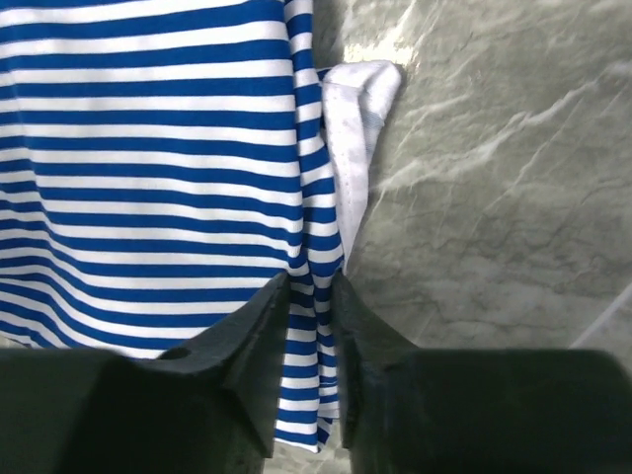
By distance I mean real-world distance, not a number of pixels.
the spot at (184, 404) / the spot at (258, 381) distance: 1.6 inches
the spot at (131, 84) or the spot at (258, 381) farther away: The spot at (131, 84)
measured depth of the spot at (183, 367): 2.5 inches
depth reading for the spot at (612, 231): 4.4 inches
depth at the spot at (287, 233): 5.2 inches
